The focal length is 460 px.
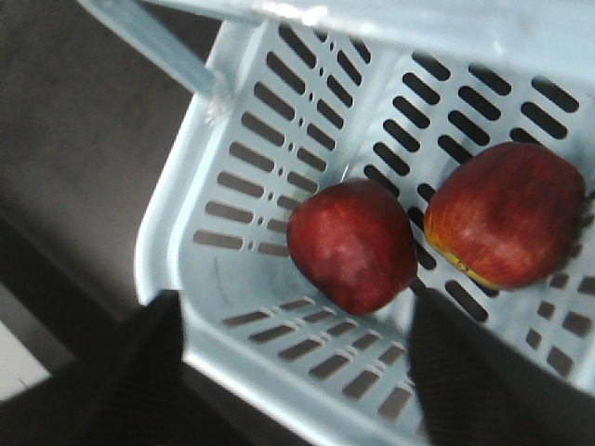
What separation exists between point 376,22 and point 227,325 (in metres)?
0.160

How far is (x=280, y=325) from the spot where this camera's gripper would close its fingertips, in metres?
0.129

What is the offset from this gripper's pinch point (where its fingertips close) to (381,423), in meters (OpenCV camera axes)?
(0.033, 0.055, 0.069)

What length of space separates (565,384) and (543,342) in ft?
0.560

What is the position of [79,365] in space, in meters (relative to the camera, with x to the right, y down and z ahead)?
(-0.038, 0.027, 0.082)

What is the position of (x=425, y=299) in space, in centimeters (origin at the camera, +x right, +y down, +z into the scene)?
(3.0, 2.1, 11.0)

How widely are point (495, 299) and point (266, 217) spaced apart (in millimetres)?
148

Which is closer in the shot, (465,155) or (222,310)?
(222,310)

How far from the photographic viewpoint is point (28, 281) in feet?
1.310

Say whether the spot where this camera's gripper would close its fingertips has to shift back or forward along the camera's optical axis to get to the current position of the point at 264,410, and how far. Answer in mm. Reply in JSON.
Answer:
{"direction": "forward", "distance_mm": 67}

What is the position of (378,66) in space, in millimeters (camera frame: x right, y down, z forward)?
(53, -97, 312)

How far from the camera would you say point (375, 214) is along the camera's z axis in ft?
0.870

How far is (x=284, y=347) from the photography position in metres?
0.224

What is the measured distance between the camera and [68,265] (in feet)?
1.367

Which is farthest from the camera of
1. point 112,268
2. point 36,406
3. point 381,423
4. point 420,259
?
point 112,268

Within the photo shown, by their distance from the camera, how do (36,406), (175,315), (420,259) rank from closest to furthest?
1. (36,406)
2. (175,315)
3. (420,259)

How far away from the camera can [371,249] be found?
0.841ft

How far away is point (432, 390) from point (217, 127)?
0.496ft

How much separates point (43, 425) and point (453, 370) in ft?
0.235

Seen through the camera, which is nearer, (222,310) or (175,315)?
(175,315)

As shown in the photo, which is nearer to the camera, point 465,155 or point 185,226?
point 185,226

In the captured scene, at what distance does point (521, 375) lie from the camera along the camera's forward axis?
80 mm

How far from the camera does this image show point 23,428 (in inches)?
2.43

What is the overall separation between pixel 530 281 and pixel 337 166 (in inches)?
5.37

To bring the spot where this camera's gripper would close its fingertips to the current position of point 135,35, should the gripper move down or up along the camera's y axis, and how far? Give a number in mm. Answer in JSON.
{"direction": "up", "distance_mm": 88}

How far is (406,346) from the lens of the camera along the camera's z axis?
0.282 m

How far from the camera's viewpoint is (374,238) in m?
0.258
